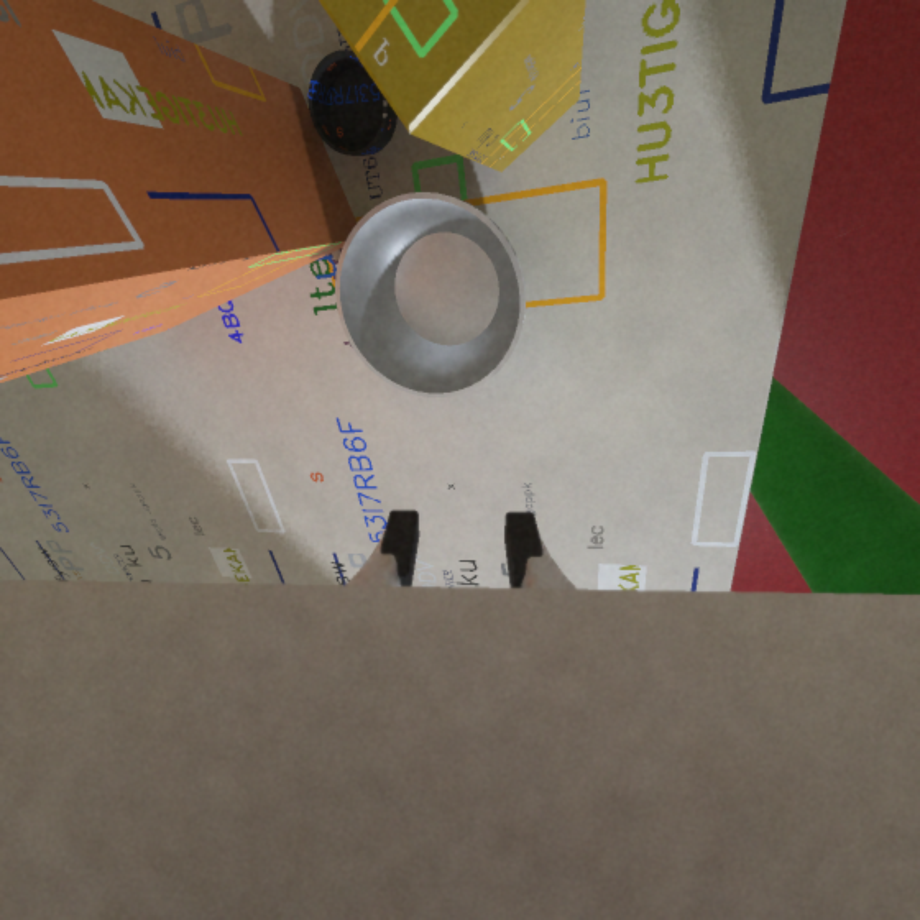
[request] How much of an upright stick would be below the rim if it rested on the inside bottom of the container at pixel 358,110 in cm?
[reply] 1.4cm
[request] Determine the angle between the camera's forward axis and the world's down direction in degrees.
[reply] 32°
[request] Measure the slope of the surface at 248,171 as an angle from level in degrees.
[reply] 90°
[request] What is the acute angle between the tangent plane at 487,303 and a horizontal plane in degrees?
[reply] 1°
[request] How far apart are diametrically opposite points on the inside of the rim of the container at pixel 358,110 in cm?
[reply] 3.1cm
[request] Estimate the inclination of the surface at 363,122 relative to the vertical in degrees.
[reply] 90°
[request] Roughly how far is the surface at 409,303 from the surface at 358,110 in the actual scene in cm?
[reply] 8.0cm
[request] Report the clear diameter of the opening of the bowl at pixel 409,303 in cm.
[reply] 7.9cm
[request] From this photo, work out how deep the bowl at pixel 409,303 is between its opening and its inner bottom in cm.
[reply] 3.4cm
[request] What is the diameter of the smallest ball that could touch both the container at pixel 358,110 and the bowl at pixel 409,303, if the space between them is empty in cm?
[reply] 2.5cm
